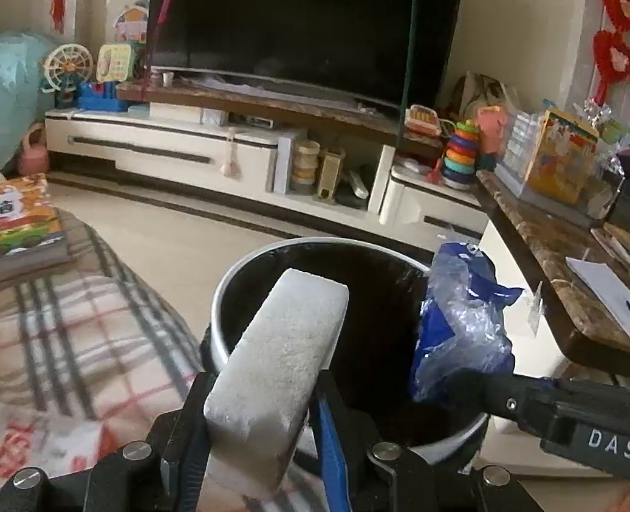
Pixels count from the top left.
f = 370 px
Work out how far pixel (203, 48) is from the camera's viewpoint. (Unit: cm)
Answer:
Roughly 131.1 cm.
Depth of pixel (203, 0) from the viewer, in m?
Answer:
Roughly 1.201 m.
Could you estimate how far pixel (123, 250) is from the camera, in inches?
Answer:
Roughly 44.2 in.
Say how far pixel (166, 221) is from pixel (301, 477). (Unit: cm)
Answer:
Roughly 130.4 cm.
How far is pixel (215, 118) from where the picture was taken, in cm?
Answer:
Roughly 132.2 cm.
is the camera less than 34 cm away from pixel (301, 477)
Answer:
Yes.
